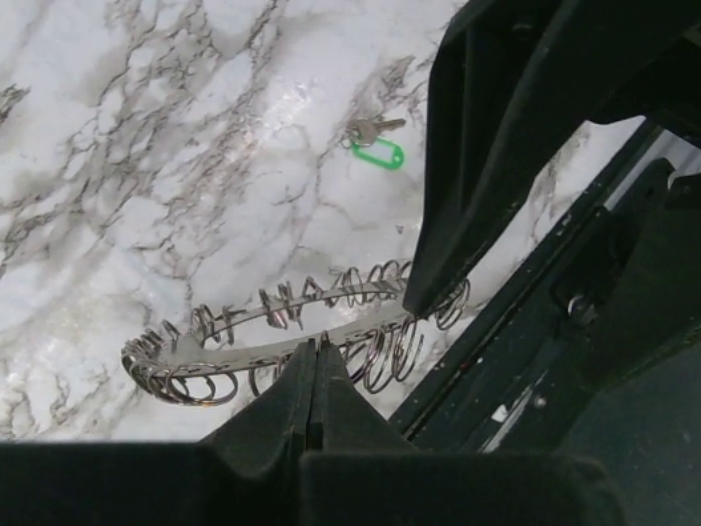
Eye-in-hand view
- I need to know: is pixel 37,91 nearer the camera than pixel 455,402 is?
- Yes.
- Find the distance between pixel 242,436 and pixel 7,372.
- 14.1 inches.
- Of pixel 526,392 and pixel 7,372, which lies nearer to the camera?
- Pixel 7,372.
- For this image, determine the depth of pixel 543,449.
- 19.3 inches.
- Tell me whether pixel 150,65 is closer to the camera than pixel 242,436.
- No.
